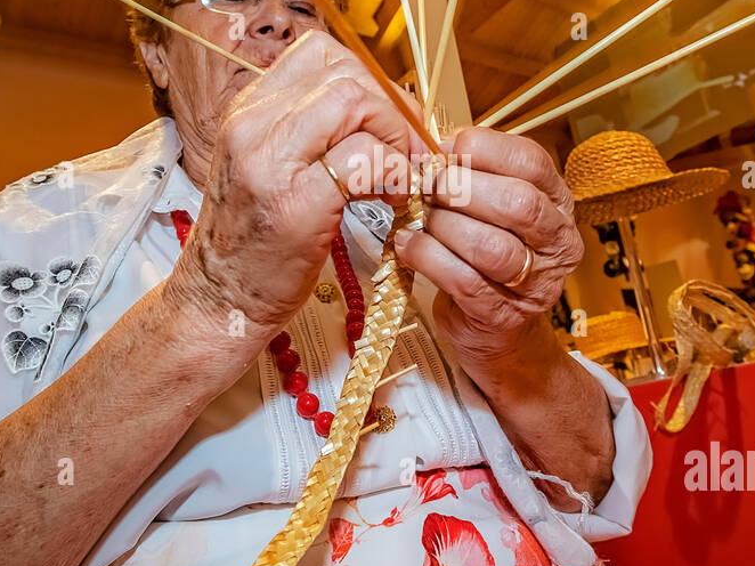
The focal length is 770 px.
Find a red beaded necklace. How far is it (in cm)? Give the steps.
Location: (282, 339)
Opposite edges: (185, 211), (330, 430)
Span in pixels = sqrt((330 - 185)**2 + (430 - 211)**2) = 263 px
Real span ~ 18.9 cm
Distance from the camera = focal length * real span / span in pixels = 770 * 18.9 / 263 = 55.3 cm
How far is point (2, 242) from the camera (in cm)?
53.5
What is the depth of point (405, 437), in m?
0.54
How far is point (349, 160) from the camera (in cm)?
39.8
